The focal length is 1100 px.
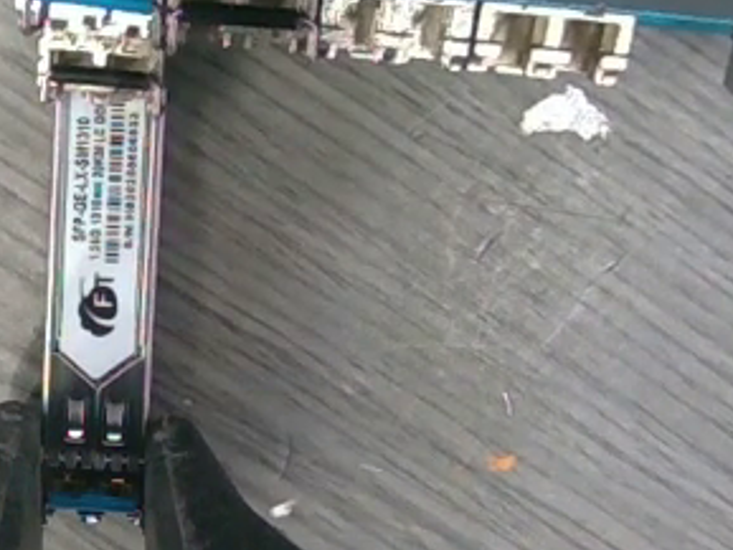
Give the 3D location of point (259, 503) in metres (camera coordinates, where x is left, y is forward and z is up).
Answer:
(0.015, 0.152, -0.032)

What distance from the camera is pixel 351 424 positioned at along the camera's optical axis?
0.491 ft

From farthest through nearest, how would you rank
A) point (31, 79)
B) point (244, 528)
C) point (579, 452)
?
1. point (579, 452)
2. point (31, 79)
3. point (244, 528)

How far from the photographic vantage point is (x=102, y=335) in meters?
0.133

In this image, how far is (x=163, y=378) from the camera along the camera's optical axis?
0.145m

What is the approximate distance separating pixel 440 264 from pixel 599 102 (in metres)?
0.027

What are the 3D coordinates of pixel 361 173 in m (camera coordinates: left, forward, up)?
(0.001, 0.140, 0.013)

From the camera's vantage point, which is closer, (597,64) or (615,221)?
(597,64)

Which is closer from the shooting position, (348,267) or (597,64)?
(597,64)

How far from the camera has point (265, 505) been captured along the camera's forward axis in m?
0.152

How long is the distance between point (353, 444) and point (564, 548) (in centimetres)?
3.2

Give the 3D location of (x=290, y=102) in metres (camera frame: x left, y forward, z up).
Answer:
(0.010, 0.137, 0.021)

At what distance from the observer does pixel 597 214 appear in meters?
0.145

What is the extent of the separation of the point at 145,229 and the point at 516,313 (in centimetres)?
4.9

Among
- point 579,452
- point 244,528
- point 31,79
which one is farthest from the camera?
point 579,452

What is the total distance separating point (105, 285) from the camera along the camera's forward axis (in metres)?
0.132

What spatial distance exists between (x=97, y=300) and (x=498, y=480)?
0.196 feet

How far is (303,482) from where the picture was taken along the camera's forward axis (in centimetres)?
15.1

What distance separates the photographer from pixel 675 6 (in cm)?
9.7

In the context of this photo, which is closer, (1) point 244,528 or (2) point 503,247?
(1) point 244,528

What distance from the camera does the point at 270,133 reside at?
138 mm

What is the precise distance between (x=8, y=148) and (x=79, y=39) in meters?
0.028

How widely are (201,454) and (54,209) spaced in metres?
0.035
